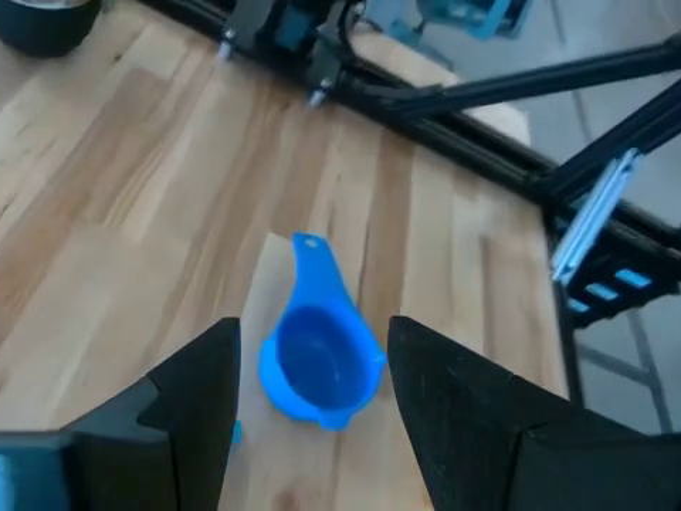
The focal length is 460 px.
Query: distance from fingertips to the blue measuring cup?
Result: ~22.5 cm
